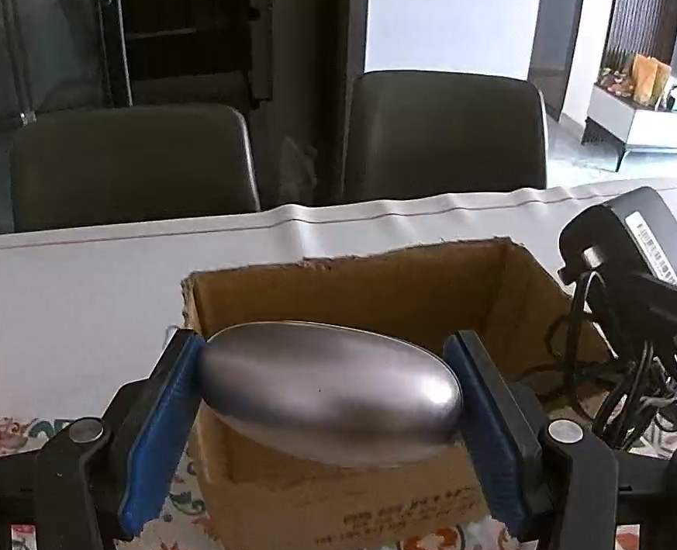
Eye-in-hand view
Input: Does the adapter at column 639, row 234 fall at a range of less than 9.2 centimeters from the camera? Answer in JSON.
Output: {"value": false}
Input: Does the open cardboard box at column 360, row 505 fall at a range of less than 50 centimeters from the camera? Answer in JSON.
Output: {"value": true}
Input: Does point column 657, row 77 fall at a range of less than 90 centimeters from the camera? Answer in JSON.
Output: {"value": false}
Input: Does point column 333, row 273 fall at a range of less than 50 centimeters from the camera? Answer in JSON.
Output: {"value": true}
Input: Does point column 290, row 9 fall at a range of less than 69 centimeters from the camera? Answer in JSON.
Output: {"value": false}
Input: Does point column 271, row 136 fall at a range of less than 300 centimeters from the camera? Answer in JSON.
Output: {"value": true}
